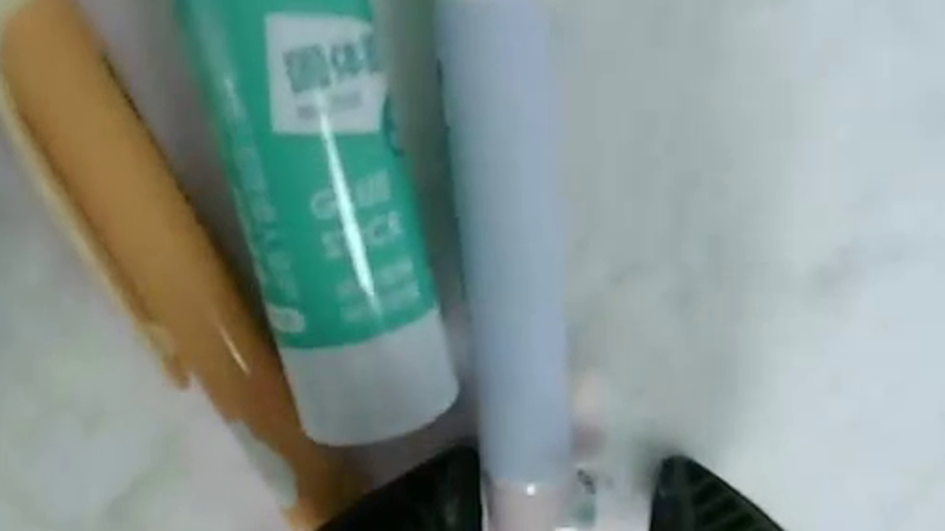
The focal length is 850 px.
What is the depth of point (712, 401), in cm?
12.6
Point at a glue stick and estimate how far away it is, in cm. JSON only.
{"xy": [315, 162], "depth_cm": 9.2}
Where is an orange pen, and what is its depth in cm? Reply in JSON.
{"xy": [135, 260], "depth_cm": 10.4}
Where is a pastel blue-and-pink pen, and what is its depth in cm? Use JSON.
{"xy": [511, 277], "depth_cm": 10.8}
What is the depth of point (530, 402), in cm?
11.5
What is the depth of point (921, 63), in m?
0.109
